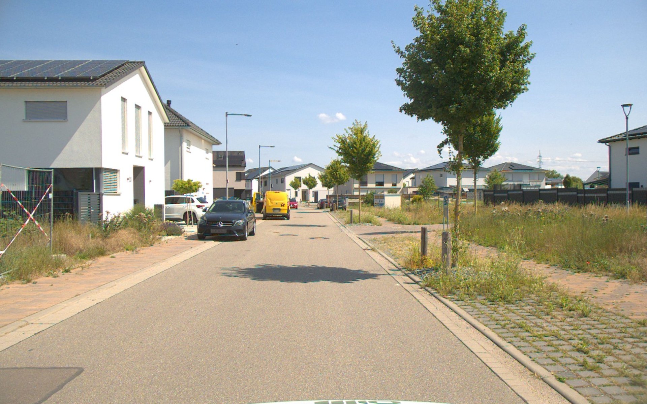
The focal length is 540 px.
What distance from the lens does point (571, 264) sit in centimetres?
1118

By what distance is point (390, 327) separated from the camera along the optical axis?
6643 millimetres

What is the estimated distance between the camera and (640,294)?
8.08m

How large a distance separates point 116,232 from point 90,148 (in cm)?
533

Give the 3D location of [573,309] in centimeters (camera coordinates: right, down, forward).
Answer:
(327, 141, 726)

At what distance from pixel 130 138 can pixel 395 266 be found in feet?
53.4

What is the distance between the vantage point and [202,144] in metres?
41.7

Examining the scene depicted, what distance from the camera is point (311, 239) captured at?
2094 cm

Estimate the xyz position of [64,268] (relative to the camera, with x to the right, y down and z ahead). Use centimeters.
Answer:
(-550, 138, 1134)

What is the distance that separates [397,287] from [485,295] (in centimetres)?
169

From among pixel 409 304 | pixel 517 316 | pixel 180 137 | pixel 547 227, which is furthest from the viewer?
pixel 180 137

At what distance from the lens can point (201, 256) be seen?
14578 mm

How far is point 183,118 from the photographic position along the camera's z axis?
42814 mm

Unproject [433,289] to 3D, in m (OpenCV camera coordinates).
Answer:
(1.79, 1.48, 9.34)

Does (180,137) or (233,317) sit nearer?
(233,317)

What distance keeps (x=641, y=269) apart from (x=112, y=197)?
19.1 m

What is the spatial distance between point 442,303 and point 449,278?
1034 millimetres

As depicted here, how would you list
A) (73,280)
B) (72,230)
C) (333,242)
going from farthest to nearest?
1. (333,242)
2. (72,230)
3. (73,280)

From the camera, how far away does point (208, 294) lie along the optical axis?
8.74 m

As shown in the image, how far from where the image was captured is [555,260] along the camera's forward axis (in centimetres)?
1201

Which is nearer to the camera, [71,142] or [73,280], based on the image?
[73,280]

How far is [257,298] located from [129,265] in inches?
202

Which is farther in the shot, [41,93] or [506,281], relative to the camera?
[41,93]
